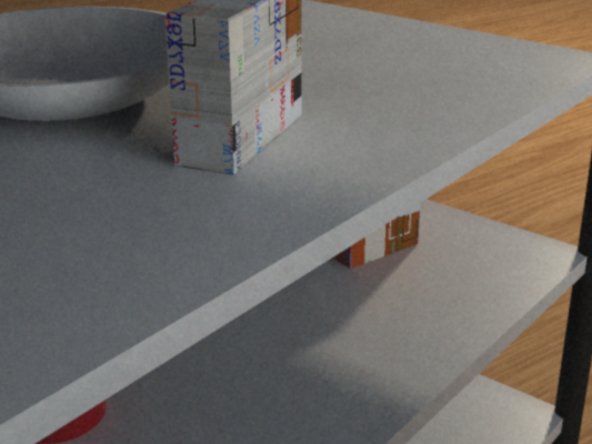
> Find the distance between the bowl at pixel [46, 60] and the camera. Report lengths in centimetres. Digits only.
52.3
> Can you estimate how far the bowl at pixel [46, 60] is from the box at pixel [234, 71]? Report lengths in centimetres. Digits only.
18.9
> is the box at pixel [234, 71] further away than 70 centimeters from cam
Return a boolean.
False
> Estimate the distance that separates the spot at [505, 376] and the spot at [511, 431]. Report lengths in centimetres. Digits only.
30.6
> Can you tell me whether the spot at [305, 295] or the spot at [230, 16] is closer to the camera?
spot at [230, 16]
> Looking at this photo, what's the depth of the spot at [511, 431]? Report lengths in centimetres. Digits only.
65.1
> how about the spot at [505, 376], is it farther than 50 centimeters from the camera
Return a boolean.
True
